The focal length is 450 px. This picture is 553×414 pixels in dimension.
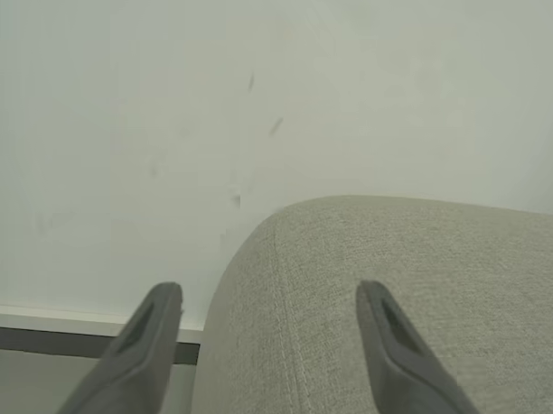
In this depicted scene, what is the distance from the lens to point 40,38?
405mm

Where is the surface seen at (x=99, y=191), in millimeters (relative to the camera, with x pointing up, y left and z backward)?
(15, 182, -460)

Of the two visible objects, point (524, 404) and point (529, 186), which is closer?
point (524, 404)

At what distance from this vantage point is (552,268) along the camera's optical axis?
0.785 ft

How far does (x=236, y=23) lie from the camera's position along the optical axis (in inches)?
16.20

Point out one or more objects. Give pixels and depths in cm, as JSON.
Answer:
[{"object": "seat", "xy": [518, 358], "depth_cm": 16.6}]

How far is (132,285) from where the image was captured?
1.660 feet

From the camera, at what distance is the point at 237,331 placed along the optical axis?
0.789ft

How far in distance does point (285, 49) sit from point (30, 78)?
0.230 meters

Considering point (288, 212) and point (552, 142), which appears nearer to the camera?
point (288, 212)

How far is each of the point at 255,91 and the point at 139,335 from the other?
0.371 m

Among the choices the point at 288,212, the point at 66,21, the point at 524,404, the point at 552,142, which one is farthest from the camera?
the point at 552,142

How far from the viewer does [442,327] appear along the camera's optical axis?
18.2 centimetres

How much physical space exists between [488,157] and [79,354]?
0.531 m

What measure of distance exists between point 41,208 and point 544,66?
1.717 feet

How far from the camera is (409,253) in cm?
24.2

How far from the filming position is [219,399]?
0.712 feet

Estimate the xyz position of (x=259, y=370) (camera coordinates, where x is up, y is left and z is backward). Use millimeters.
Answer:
(-76, 8, -195)
